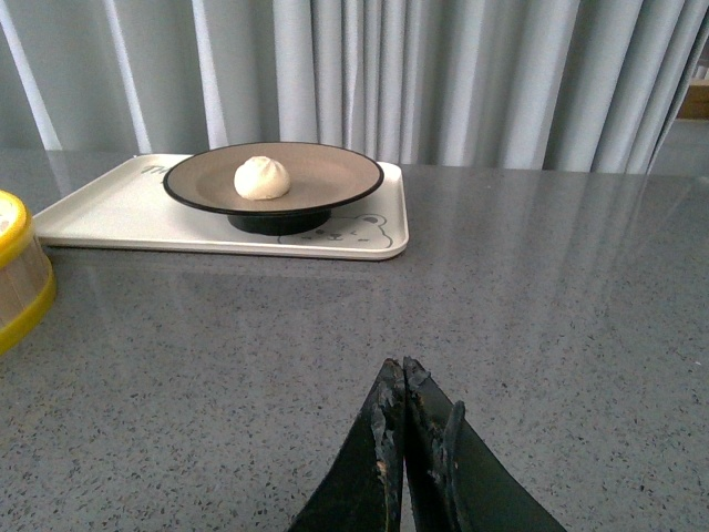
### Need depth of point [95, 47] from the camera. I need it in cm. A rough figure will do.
65 cm.

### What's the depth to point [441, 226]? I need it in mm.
489 mm.

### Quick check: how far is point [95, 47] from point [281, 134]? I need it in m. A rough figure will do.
0.30 m.

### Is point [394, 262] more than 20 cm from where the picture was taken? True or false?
True.

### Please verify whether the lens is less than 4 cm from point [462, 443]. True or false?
False.

